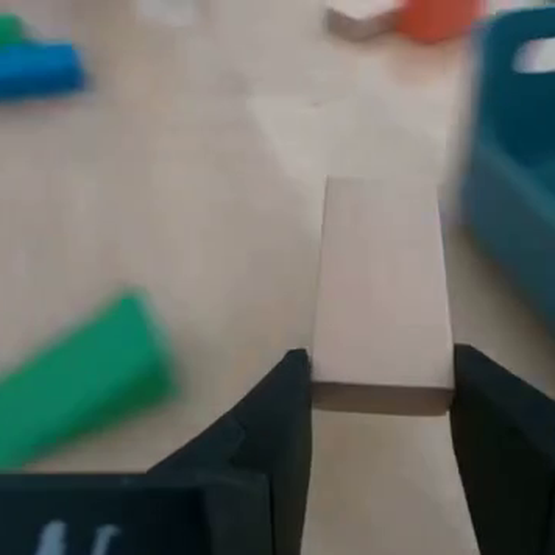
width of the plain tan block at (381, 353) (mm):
27
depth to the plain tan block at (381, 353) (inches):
4
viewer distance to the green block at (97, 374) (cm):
14
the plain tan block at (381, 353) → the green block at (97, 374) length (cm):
9
